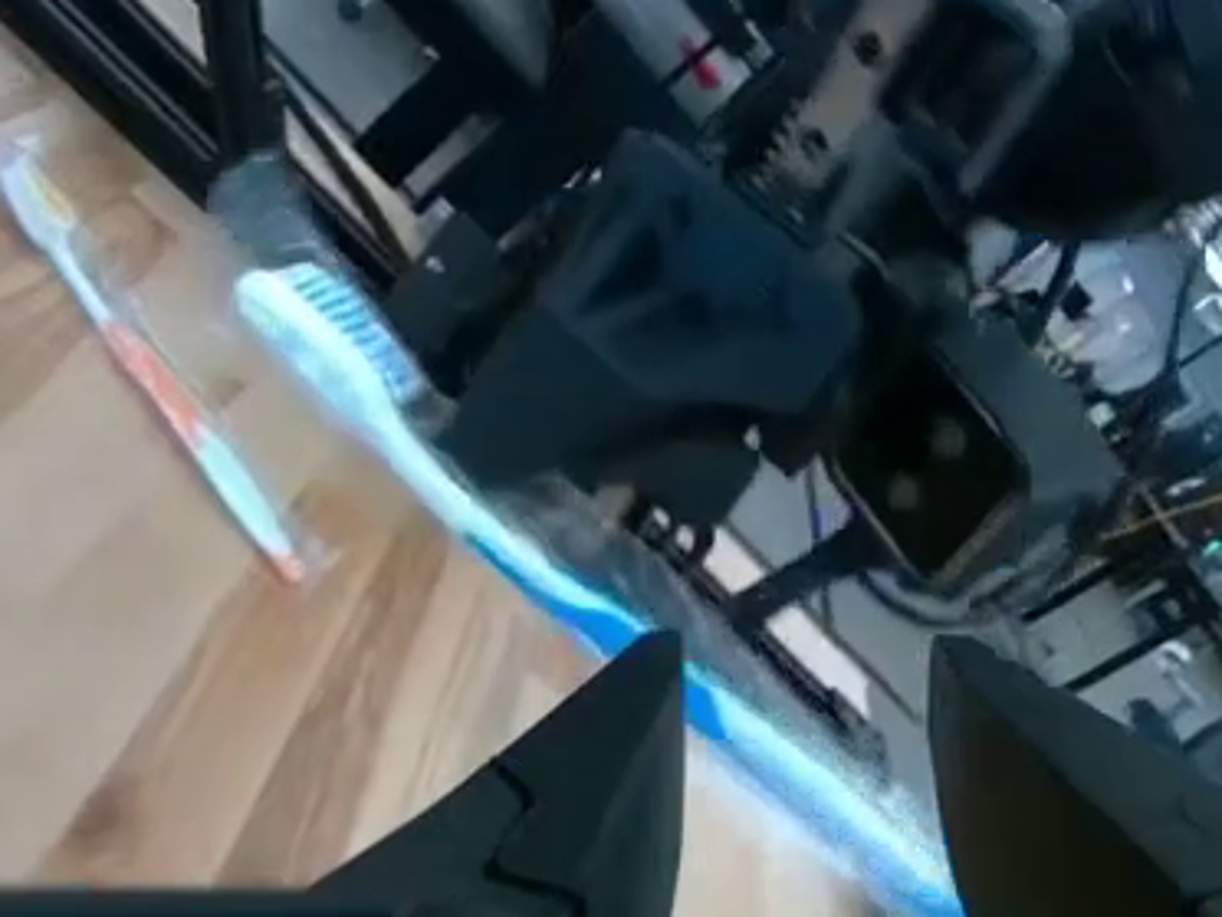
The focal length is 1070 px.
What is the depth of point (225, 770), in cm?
33.3
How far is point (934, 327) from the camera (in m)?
0.232
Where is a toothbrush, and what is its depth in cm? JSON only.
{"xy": [44, 215], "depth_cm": 40.9}
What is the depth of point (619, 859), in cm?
6.9
